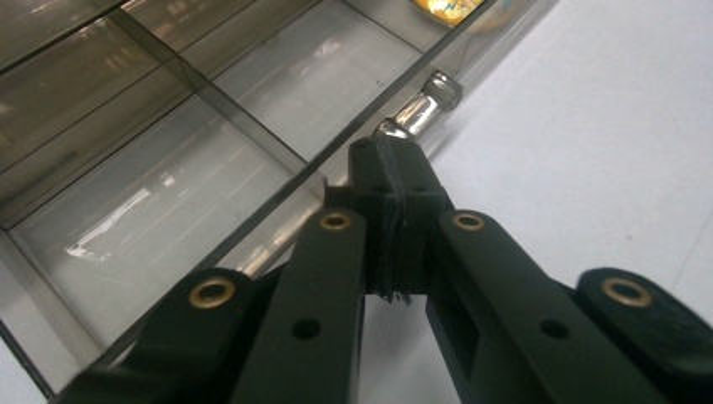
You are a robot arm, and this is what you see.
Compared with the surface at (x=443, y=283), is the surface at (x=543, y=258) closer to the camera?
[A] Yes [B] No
B

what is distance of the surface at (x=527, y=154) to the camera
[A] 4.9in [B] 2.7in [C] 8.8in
A

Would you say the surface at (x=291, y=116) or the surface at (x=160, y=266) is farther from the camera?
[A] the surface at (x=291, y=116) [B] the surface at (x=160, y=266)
A

